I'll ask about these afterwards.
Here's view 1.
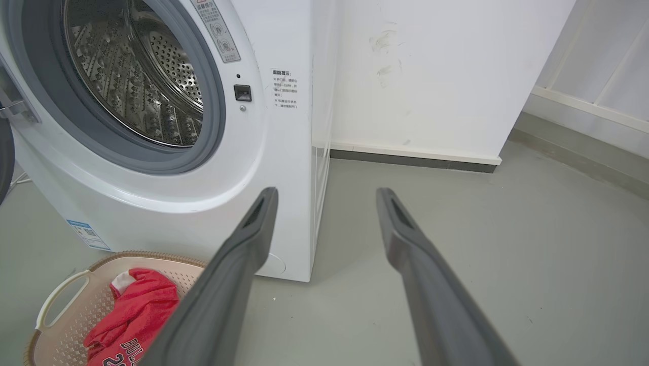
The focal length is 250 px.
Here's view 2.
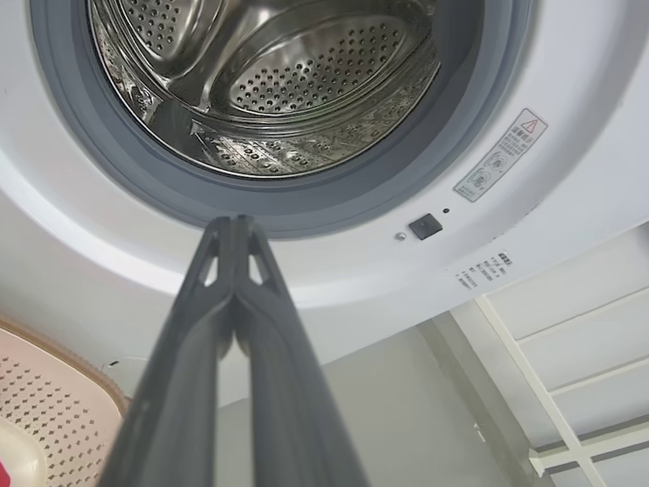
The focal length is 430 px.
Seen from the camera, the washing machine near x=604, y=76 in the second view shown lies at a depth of 0.319 metres.
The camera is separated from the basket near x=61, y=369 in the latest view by 0.406 metres.
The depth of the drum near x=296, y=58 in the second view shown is 0.681 metres.
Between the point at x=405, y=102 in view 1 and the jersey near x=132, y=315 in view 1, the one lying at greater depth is the point at x=405, y=102 in view 1.
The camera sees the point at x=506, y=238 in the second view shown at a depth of 0.400 metres.
